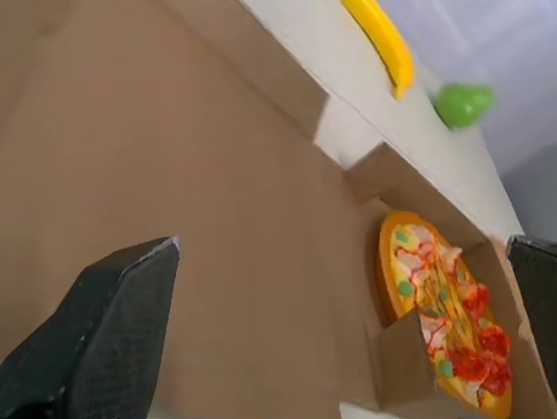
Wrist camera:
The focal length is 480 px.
Let me know the depth of pixel (16, 264). Measure in millimetres. Digits only.
Answer:
142
Looking at this photo, what's the depth of pixel (323, 183) (millimetres)? Digits only.
Answer:
322
What distance is there between pixel (426, 373) and pixel (320, 202) (millimetres)? Digits only.
Answer:
120
How much distance separates the camera from pixel (320, 202) (millimetres)? Digits only.
Answer:
307
What's the straight distance from pixel (162, 321) over to pixel (217, 10) (millimetres)? Digits only.
Answer:
242
Is distance camera to pixel (426, 373) smaller than 100 millimeters?
Answer:
No
Need the farther of pixel (70, 318) and pixel (217, 10) from the camera.
Answer:
pixel (217, 10)
In three-dimensional space, how far apart are pixel (323, 183) and pixel (16, 264) (millimetres)? Digits only.
Answer:
212
